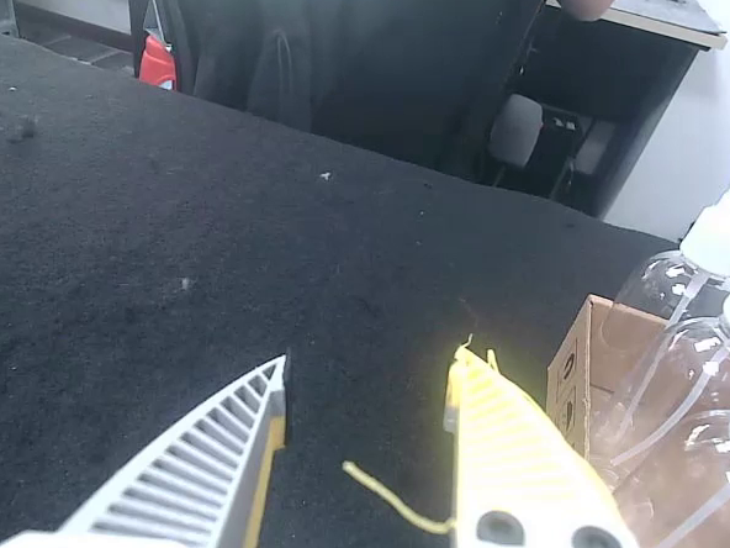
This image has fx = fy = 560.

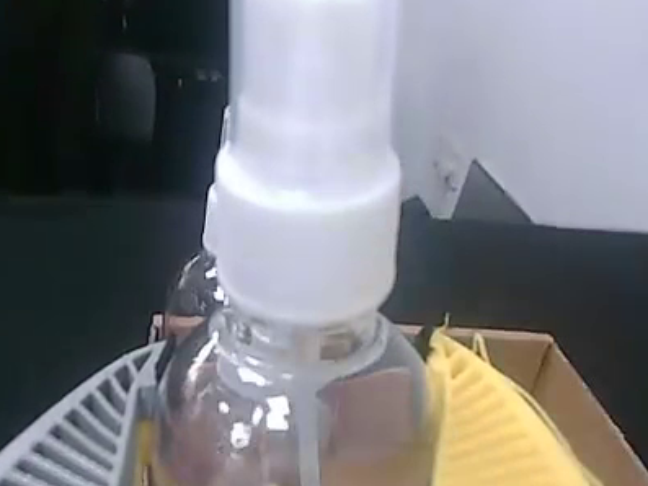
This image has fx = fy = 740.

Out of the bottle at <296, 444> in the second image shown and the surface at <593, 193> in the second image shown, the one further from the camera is the surface at <593, 193> in the second image shown.
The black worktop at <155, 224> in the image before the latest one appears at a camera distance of 35 cm.
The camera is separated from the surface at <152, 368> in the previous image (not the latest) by 27 cm.
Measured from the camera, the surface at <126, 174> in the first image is 39 cm away.
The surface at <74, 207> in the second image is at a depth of 42 cm.
